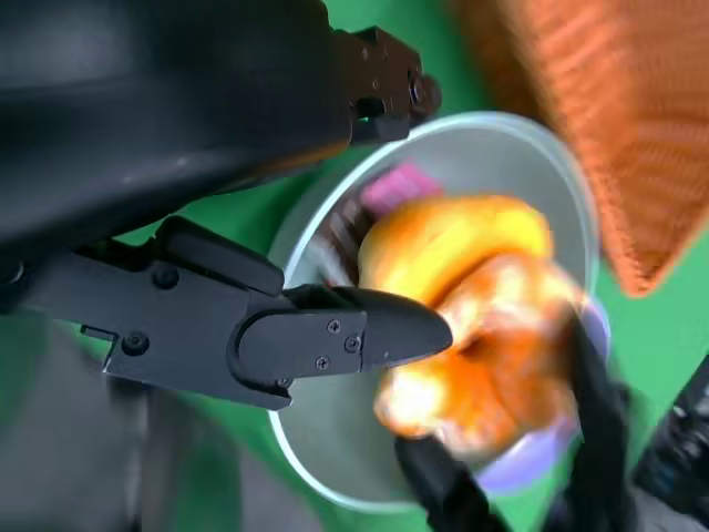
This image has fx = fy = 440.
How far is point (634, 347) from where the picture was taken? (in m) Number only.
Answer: 0.501
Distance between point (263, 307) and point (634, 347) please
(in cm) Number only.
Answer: 53.4
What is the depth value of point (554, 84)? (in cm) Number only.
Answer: 22.1
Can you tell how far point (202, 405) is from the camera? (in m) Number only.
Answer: 0.265
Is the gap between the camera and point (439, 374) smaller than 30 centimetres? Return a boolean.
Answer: True
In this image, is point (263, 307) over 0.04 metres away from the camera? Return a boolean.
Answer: True
